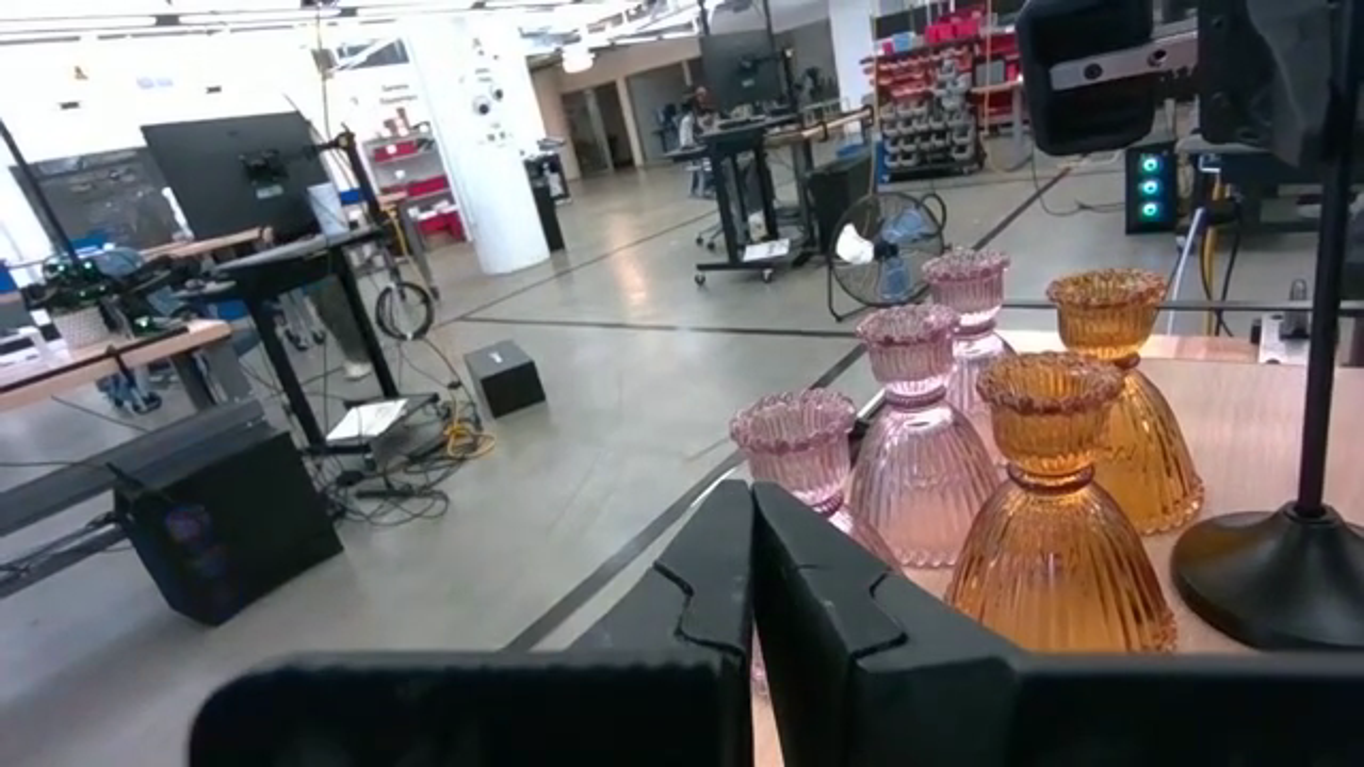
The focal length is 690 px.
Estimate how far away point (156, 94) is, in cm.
400.9
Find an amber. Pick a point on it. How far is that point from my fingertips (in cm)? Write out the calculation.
Where the fingertips would meet: pixel (752, 510), depth ≈ 11.0 cm
Amber: pixel (1105, 299), depth ≈ 25.5 cm
Forward = object depth - fingertip depth = 25.5 - 11.0 = 14.5 cm
Right of the fingertips ≈ 14.5 cm
Down from the fingertips ≈ -5.3 cm
Total distance = sqrt(forward^2 + right^2 + down^2) = sqrt(14.5^2 + 14.5^2 + (-5.3)^2) = 21.2 cm
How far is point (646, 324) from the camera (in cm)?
383.9
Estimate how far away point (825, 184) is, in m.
3.600
